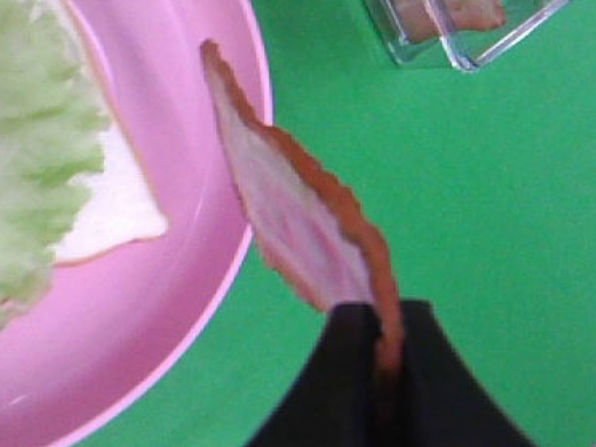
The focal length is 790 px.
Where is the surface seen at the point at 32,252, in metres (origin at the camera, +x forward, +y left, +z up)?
(0.247, 0.078, -0.008)

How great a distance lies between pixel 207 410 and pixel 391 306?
20.7 centimetres

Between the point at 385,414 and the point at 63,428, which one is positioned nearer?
the point at 385,414

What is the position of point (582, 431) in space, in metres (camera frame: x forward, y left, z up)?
(0.413, -0.148, -0.108)

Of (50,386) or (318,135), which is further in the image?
(318,135)

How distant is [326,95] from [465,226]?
0.096m

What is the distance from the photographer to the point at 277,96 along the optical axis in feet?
1.035

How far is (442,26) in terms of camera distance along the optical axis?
29.5 cm

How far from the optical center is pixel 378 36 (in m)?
0.339

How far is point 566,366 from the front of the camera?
405 millimetres

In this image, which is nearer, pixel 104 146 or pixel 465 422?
pixel 465 422

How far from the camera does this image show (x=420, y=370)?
9.5 cm

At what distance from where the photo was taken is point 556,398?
1.319 feet

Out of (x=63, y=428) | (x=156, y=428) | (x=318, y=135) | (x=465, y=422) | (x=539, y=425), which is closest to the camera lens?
(x=465, y=422)

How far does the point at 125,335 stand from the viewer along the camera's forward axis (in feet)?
0.883

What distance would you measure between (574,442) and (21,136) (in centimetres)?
31.1

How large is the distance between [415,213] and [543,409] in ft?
0.420

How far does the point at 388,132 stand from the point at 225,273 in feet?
0.368

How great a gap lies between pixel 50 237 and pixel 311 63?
0.129 metres

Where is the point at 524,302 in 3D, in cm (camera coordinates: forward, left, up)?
(38.9, -11.2, -3.9)

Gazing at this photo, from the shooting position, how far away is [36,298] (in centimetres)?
25.0

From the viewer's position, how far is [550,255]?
397 mm

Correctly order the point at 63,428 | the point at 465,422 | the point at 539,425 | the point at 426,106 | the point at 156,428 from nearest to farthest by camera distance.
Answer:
the point at 465,422 < the point at 63,428 < the point at 156,428 < the point at 426,106 < the point at 539,425
